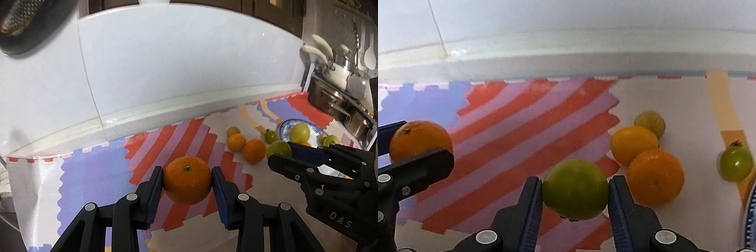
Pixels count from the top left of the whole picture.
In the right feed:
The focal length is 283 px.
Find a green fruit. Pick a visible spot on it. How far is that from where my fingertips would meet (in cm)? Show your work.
Where the fingertips would meet: pixel (576, 185), depth: about 12.9 cm
Green fruit: pixel (576, 189), depth: about 10.8 cm
Forward = object depth - fingertip depth = 10.8 - 12.9 = -2.1 cm
Right of the fingertips: about -0.1 cm
Down from the fingertips: about -0.4 cm
Straight-line distance = sqrt(forward^2 + right^2 + down^2) = sqrt((-2.1)^2 + (-0.1)^2 + (-0.4)^2) = 2.1 cm
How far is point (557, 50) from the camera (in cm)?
29.8
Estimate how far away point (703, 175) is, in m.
0.205
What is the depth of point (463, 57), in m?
0.319
